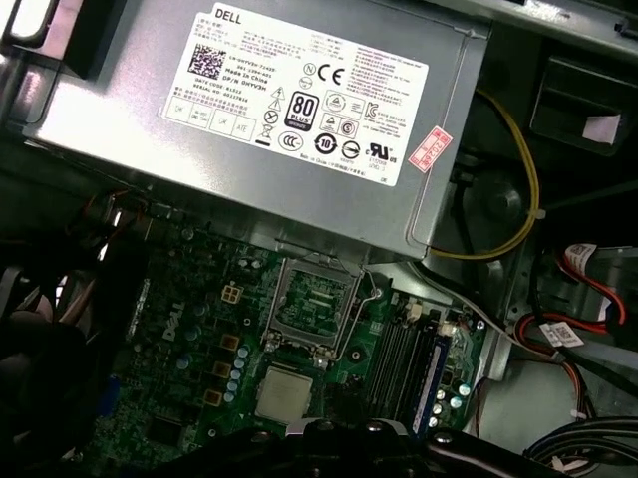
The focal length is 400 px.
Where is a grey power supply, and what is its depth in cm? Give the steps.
Pixel: (300, 89)
Endpoints: (106, 58), (454, 155)
Size in pixels = √((454 − 106)² + (155 − 58)²) = 361 px
True size ≈ 11.6 cm
Depth = focal length × true size ÷ size in pixels = 400 × 11.6 ÷ 361 = 12.9 cm
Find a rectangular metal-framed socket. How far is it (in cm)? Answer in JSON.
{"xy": [314, 303], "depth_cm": 26.3}
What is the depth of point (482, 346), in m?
0.27
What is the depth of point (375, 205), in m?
0.12
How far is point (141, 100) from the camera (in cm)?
12.5
